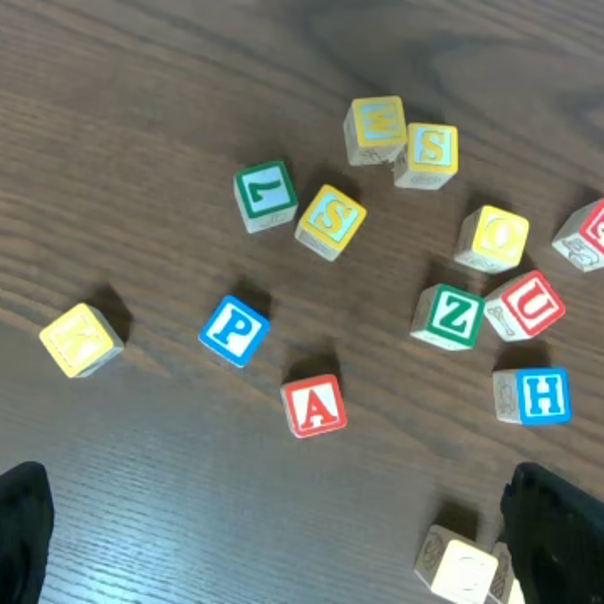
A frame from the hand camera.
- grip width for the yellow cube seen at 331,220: 1.2 inches
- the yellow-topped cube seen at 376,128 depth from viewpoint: 12.7 inches
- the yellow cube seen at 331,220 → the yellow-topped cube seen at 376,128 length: 2.5 inches
